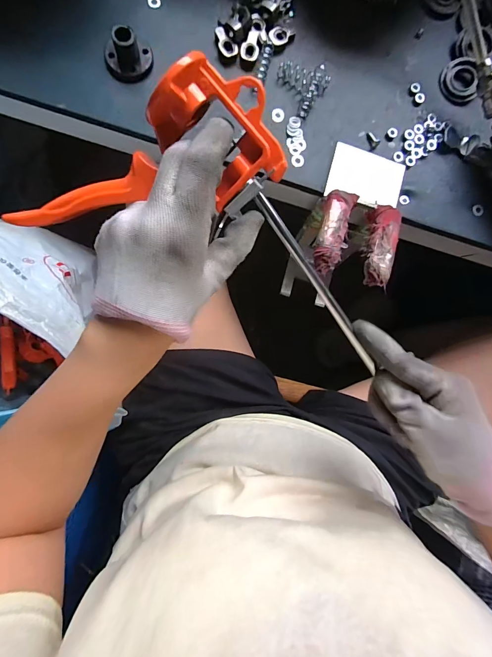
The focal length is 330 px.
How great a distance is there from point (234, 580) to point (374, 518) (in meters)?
0.15

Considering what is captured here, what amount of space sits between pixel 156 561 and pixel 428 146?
0.43m

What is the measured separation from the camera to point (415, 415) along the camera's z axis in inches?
9.29

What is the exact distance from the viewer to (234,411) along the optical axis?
0.42 m

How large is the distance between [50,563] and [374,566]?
235 millimetres

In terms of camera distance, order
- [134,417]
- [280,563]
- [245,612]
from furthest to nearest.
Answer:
1. [134,417]
2. [280,563]
3. [245,612]

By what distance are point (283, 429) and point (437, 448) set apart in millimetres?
164

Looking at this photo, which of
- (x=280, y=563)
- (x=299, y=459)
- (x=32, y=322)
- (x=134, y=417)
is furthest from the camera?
(x=134, y=417)

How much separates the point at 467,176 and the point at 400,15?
18.5 cm

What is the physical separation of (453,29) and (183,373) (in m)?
0.48

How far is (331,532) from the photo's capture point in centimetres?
24.8

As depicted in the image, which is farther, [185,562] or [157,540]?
[157,540]

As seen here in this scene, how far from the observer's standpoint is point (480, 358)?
0.48 m

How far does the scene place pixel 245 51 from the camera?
32.2 cm

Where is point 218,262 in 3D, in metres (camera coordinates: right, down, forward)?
(-0.018, -0.043, 0.215)

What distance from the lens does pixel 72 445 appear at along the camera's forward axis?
231mm

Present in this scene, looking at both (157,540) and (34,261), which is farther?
(34,261)

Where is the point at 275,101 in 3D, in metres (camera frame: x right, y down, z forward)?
(0.030, -0.228, 0.329)

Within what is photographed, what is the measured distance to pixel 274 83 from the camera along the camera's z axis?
13.04 inches

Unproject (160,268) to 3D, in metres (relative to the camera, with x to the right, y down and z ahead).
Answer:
(-0.048, -0.034, 0.186)

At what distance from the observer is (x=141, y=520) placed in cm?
31.3

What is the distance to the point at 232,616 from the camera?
18.0 cm
